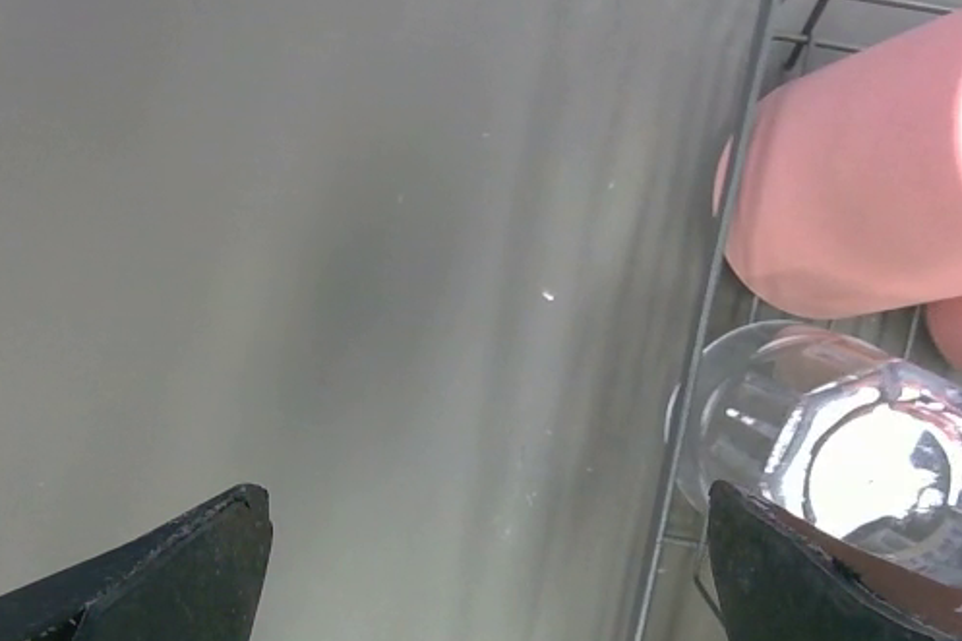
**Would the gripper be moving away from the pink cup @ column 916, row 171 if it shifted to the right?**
nope

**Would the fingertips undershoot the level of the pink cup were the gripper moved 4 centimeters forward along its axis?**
yep

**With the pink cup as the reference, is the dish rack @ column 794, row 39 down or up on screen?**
up

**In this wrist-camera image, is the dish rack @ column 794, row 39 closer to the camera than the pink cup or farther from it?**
farther

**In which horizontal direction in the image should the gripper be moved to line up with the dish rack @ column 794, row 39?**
right

